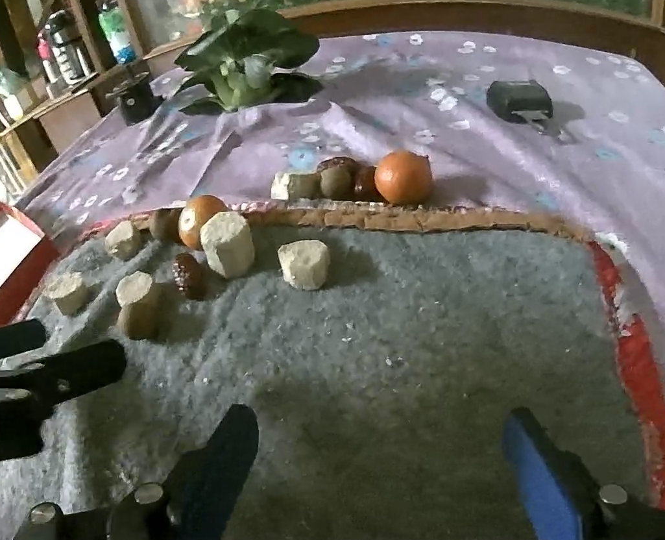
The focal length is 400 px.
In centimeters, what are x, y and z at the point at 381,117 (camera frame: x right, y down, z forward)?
(4.1, -13.6, 33.8)

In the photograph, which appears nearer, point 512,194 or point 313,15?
point 512,194

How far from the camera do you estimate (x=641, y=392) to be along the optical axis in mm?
124

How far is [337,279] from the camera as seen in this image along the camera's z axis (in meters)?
0.205

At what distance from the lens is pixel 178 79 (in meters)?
0.627

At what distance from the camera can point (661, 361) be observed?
134 mm

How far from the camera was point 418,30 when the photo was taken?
106.3 cm

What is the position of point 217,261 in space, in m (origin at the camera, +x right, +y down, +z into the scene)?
(-0.063, -0.005, 0.212)

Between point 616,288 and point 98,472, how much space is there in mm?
265

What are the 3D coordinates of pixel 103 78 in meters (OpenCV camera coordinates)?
(-0.913, -0.770, 1.261)

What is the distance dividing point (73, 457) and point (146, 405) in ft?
0.175

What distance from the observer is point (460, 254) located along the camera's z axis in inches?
7.75

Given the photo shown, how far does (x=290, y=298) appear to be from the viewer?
203 millimetres

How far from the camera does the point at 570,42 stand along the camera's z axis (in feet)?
3.098

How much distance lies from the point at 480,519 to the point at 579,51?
1.894 ft

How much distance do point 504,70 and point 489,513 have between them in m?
0.450

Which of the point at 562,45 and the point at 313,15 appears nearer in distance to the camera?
the point at 562,45

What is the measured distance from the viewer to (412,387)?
0.156 m

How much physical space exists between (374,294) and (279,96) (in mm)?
307

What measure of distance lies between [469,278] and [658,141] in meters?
0.254

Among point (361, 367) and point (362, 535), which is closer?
point (362, 535)

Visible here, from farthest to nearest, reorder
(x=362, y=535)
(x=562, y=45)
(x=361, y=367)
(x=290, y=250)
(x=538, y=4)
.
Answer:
(x=538, y=4)
(x=562, y=45)
(x=290, y=250)
(x=361, y=367)
(x=362, y=535)

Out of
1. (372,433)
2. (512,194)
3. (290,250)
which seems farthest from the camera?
(512,194)
